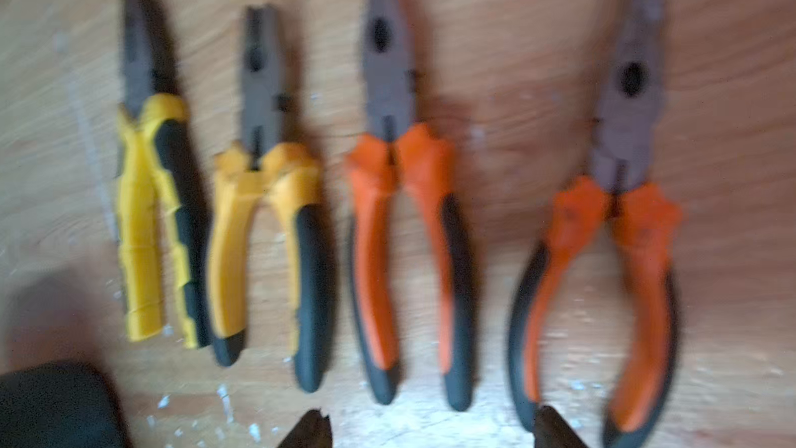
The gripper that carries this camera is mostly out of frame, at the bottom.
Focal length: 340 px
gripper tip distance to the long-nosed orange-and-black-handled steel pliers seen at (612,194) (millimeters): 91
